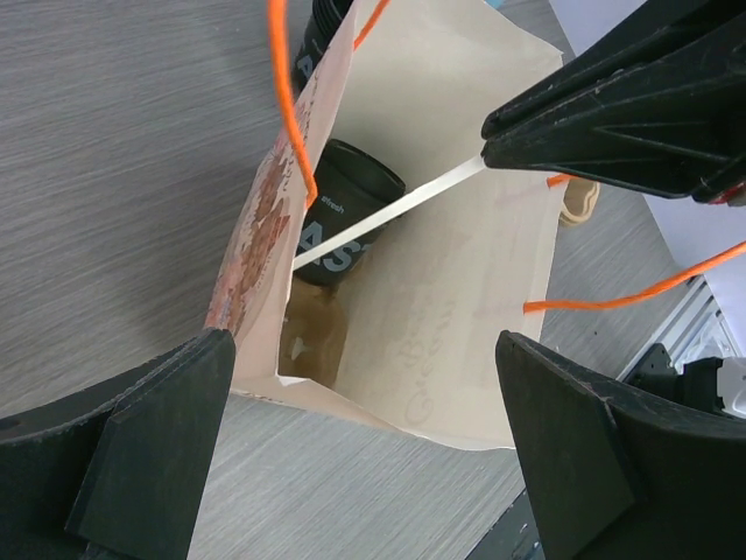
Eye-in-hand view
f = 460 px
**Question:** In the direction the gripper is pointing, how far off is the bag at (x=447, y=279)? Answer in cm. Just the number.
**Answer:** 11.0

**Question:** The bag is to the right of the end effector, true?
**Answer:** yep

